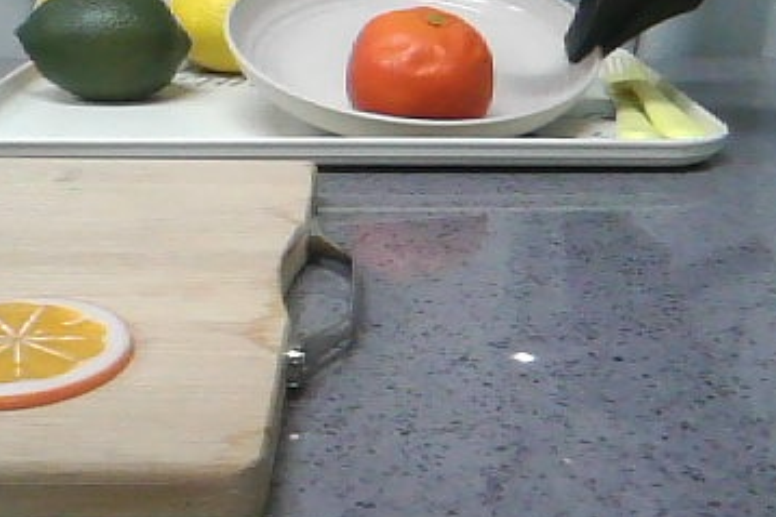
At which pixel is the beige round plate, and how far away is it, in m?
(295, 31), 0.593 m
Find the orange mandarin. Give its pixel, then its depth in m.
(403, 61), 0.478 m
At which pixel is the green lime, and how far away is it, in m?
(85, 42), 0.573 m
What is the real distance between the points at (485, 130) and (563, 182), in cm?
4.3
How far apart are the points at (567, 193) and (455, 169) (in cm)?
5.3
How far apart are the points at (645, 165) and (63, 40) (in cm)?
31.5
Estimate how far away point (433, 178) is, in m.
0.49
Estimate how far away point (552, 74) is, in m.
0.57
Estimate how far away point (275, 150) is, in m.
0.48
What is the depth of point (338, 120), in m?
0.49
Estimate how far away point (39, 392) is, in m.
0.25
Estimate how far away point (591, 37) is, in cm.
54.9
